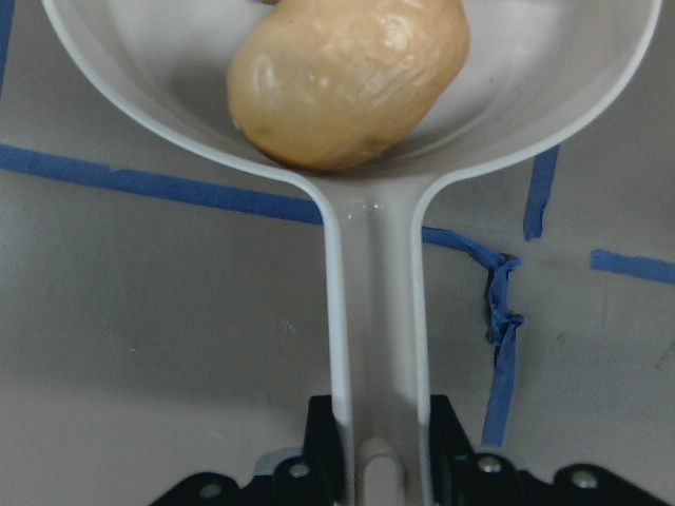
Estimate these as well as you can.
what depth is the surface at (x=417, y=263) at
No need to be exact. 14 cm.
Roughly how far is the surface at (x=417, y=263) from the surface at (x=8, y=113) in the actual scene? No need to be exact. 18 cm.
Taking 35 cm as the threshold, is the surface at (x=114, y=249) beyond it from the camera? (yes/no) No.
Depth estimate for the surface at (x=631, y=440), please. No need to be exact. 23 cm.
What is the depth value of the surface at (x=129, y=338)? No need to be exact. 21 cm.
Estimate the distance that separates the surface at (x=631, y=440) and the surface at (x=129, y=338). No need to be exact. 23 cm.
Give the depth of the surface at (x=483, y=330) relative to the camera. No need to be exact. 22 cm.
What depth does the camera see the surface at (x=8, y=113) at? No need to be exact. 20 cm.
